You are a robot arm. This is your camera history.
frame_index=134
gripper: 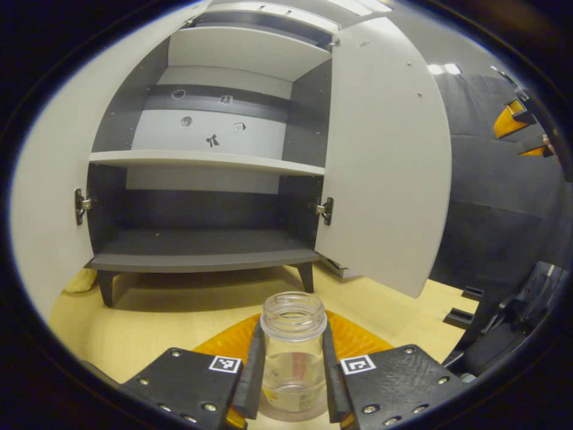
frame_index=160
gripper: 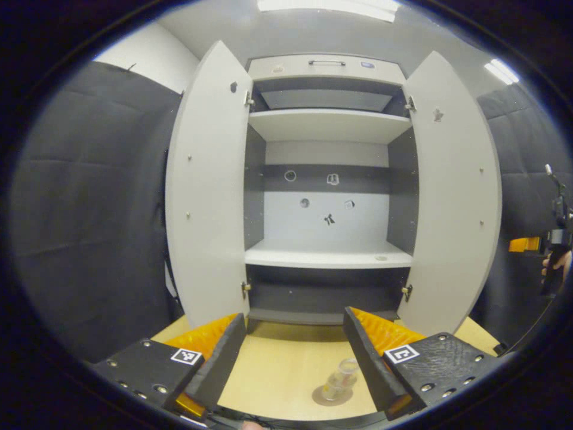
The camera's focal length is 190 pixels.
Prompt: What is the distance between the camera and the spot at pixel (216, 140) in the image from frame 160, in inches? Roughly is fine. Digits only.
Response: 14

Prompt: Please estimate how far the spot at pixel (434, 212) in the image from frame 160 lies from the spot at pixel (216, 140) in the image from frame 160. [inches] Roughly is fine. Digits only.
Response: 21

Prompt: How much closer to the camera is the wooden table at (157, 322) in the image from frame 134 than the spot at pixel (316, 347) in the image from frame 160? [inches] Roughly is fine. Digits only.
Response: 9

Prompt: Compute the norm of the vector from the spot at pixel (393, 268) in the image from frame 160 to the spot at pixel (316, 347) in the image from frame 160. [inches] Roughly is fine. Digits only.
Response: 16

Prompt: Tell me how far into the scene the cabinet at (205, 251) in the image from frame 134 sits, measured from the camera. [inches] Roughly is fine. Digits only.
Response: 15

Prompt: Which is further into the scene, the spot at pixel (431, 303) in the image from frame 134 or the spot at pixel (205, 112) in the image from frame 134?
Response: spot at pixel (205, 112) in the image from frame 134

